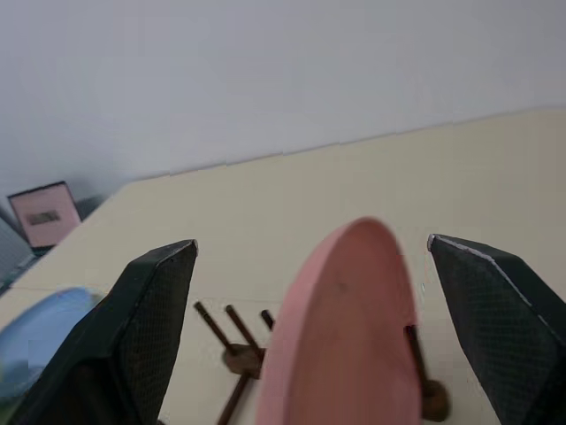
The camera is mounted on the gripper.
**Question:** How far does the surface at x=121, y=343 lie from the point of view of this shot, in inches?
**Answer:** 2.3

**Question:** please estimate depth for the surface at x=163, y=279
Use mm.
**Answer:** 77

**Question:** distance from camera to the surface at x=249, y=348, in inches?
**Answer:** 13.1

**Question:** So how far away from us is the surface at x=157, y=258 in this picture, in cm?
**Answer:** 7.9

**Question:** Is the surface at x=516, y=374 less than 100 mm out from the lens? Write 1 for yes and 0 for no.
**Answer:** 1

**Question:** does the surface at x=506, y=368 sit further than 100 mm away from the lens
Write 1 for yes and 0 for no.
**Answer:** 0

